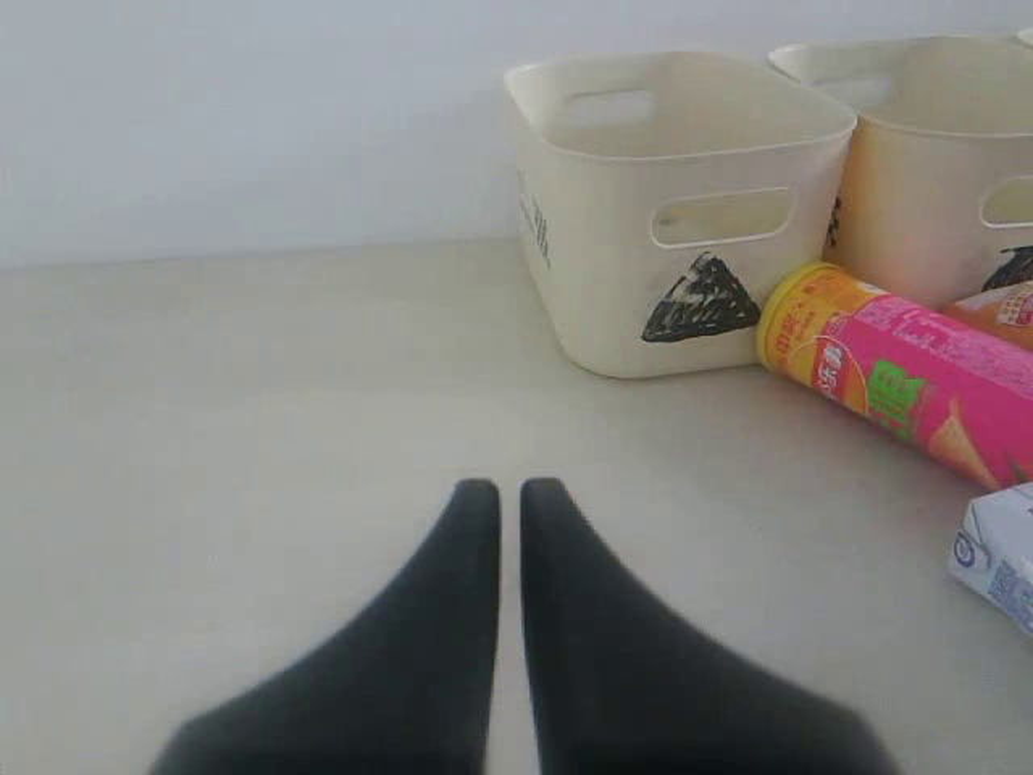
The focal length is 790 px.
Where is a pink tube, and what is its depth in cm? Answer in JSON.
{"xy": [912, 380], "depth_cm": 39.6}
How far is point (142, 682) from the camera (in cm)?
32.4
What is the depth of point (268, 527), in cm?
39.6
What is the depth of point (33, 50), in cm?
58.4
